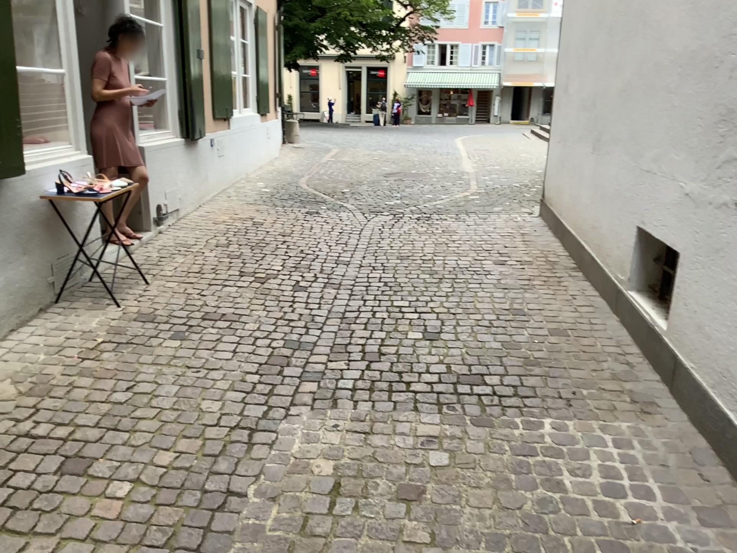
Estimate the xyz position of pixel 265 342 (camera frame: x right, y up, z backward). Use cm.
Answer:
(-53, -36, -331)

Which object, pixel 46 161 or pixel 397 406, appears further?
pixel 46 161

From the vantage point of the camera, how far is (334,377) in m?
2.94

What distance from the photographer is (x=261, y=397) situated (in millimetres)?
2750

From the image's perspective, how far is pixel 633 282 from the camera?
338 centimetres

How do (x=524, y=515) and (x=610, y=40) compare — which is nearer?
(x=524, y=515)

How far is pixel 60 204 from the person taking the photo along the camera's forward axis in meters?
3.57

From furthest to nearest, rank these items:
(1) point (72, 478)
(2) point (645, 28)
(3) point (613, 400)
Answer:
(2) point (645, 28), (3) point (613, 400), (1) point (72, 478)

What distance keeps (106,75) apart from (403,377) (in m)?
3.20

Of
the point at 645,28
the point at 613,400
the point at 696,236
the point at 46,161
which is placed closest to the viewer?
the point at 696,236

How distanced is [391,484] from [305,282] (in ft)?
7.37

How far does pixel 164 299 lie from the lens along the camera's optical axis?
383cm

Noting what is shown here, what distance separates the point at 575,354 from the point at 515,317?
55 centimetres

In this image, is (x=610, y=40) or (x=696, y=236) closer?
(x=696, y=236)

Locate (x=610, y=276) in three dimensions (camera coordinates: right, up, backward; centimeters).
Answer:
(152, 0, -376)

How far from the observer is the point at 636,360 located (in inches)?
122

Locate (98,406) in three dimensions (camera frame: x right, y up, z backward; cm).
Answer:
(-114, -55, -262)

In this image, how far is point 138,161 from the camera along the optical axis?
4.75 meters

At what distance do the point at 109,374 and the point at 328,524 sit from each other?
1.46 meters

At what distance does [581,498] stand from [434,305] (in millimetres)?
1867

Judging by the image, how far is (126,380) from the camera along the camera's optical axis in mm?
2844

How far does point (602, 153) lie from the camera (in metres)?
4.11

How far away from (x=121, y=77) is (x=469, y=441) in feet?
11.9
